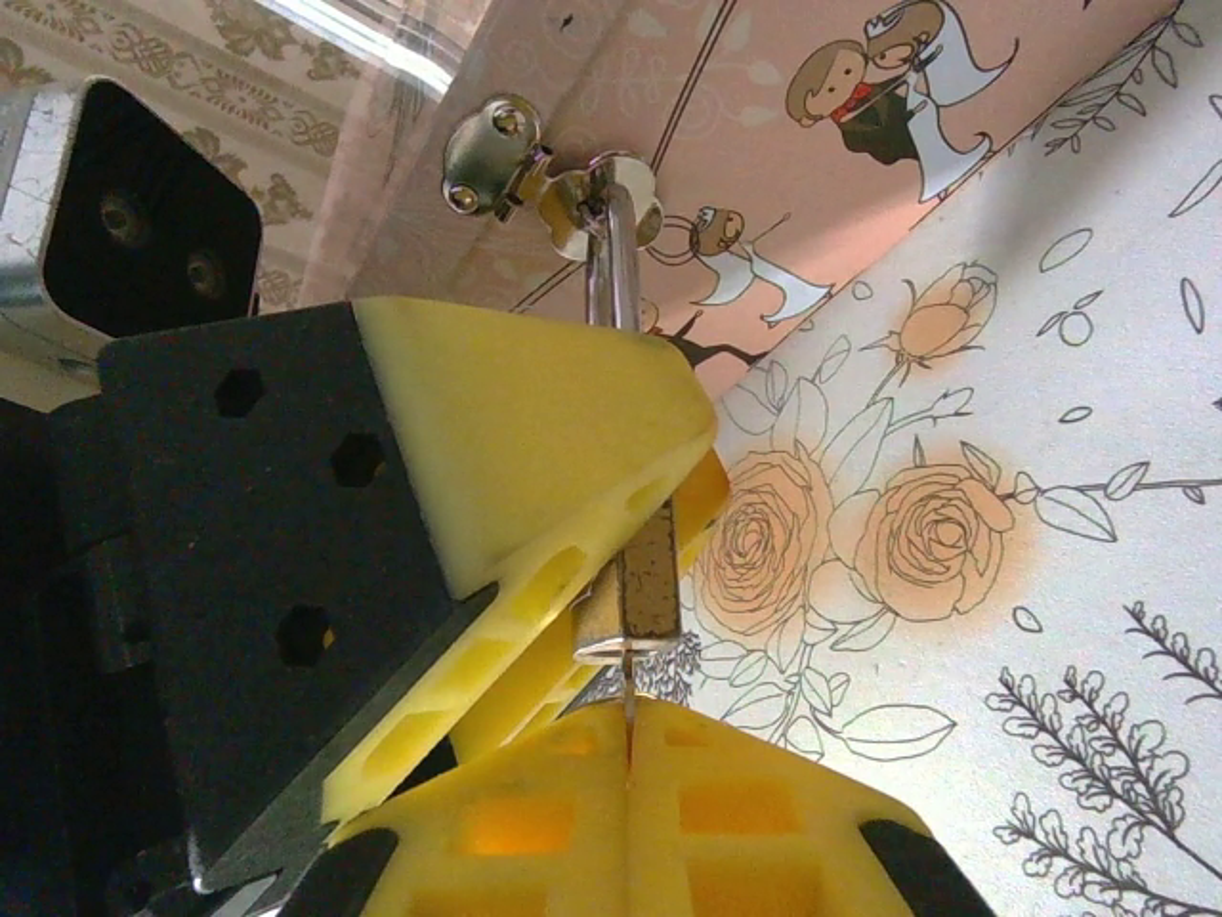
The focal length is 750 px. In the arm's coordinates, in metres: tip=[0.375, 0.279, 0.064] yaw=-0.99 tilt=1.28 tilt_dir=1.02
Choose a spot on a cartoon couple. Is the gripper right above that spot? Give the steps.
Cartoon couple: at (884, 86)
Where the gripper would land: (626, 742)
Offset right in the image ≈ 0.053 m
Offset up in the image ≈ 0.090 m
Image right, in the arm's axes = (cos(yaw), sin(yaw)) = (cos(-0.99), sin(-0.99)) = (0.549, -0.836)
Image up, in the arm's axes = (-sin(yaw), cos(yaw)) = (0.836, 0.549)
Move = offset right · image right + offset up · image up = 0.053 · (0.549, -0.836) + 0.090 · (0.836, 0.549) = (0.104, 0.005) m
Goal = tip + move = (0.375, 0.279) + (0.104, 0.005) = (0.479, 0.284) m
Length of the move = √(0.104² + 0.005²) = 0.104 m
Lined up (within 0.02 m)? 0.104 ≥ 0.02, so no
